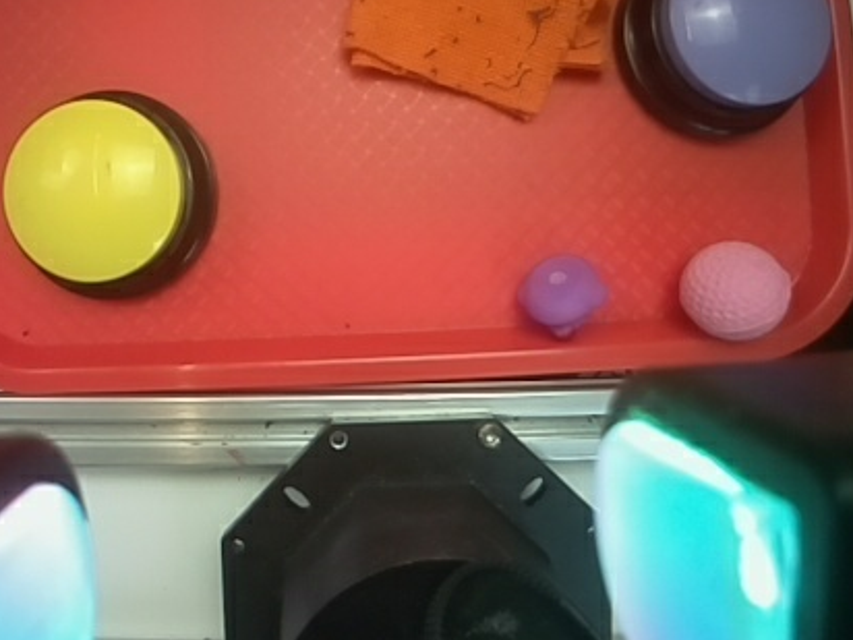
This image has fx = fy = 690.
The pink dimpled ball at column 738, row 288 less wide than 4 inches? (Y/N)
Y
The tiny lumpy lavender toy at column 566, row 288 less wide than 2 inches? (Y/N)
Y
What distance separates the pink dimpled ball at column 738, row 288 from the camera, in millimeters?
Roughly 260 millimeters from the viewpoint.
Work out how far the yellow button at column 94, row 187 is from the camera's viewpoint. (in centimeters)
Its depth is about 25.8 centimeters.
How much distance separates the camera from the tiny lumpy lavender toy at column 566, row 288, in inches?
The camera is 10.6 inches from the tiny lumpy lavender toy at column 566, row 288.
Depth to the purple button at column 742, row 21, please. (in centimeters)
It's 26.4 centimeters away.
